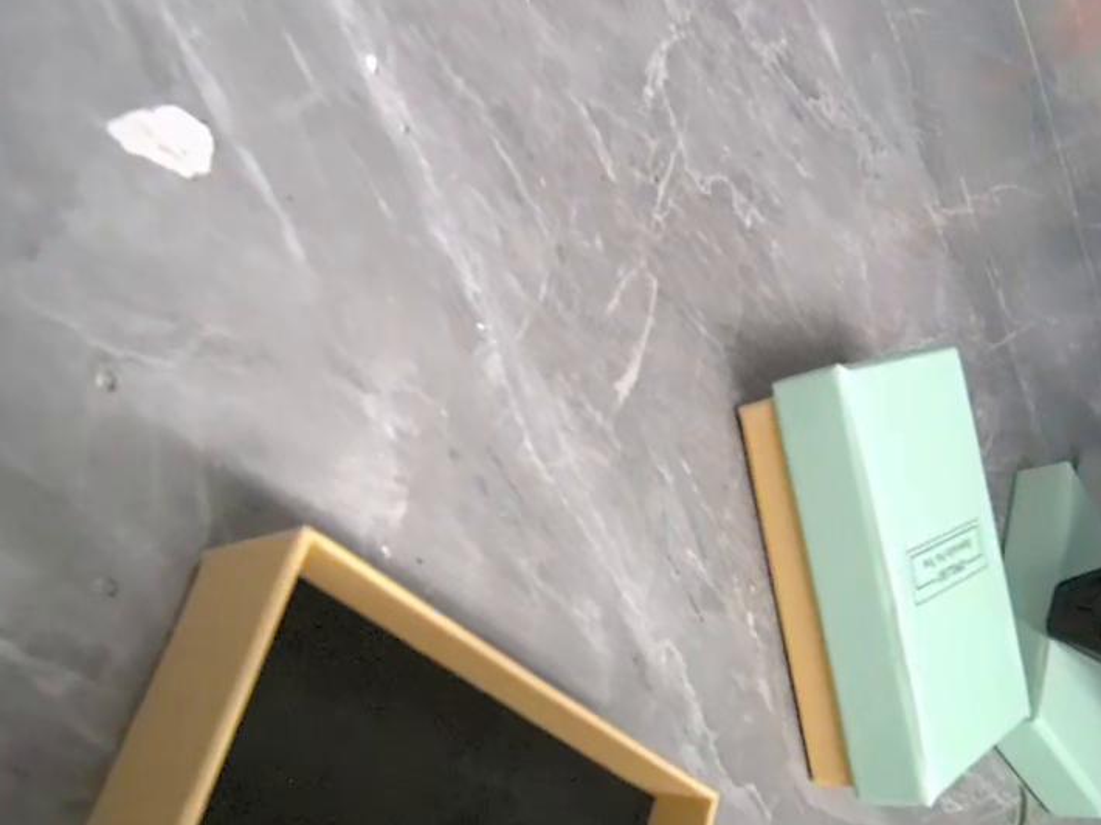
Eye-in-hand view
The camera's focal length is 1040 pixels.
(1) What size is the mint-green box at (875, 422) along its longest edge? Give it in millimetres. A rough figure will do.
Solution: 77
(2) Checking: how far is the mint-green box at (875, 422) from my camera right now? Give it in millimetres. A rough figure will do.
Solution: 197
